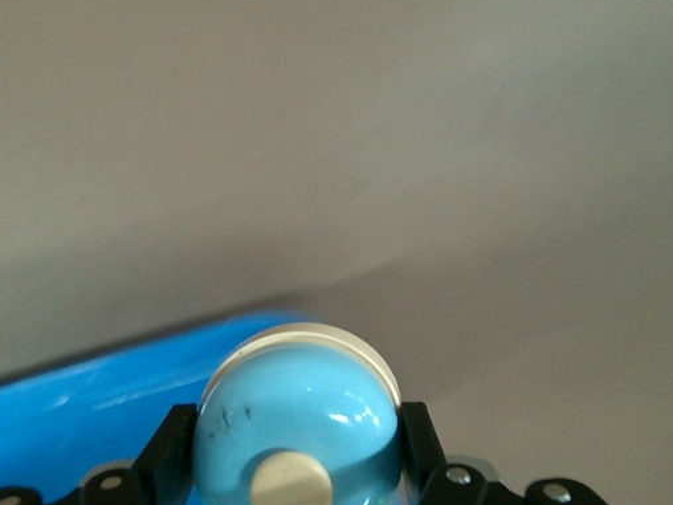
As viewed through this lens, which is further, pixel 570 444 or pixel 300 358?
pixel 570 444

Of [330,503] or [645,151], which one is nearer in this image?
[330,503]

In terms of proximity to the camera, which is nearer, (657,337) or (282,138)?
(282,138)

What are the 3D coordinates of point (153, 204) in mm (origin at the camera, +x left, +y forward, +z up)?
(77, 215, 20)

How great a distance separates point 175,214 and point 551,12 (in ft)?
0.601

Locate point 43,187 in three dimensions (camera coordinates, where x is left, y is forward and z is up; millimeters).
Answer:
(123, 211, 27)

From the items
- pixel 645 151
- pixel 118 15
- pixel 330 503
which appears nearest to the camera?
pixel 330 503

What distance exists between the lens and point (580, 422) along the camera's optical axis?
0.784 feet

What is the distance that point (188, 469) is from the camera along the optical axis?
0.143 metres

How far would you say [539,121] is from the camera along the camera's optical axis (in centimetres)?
22.2

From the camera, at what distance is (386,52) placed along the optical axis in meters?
0.215

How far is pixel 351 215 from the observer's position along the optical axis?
8.70 inches

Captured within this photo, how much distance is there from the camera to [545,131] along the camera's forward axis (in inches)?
8.78

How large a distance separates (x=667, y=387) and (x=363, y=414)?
0.185 meters

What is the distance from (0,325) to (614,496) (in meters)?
0.288

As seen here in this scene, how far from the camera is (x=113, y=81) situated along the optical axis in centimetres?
20.9

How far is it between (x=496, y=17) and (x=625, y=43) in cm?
5.9

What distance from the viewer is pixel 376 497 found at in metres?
0.131

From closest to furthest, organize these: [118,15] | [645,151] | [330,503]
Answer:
[330,503] < [118,15] < [645,151]

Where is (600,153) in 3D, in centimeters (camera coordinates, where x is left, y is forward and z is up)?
(-11.7, 22.6, 4.4)

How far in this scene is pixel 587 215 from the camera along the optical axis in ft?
0.749

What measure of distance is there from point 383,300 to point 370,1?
0.127m

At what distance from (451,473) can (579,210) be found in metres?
0.157
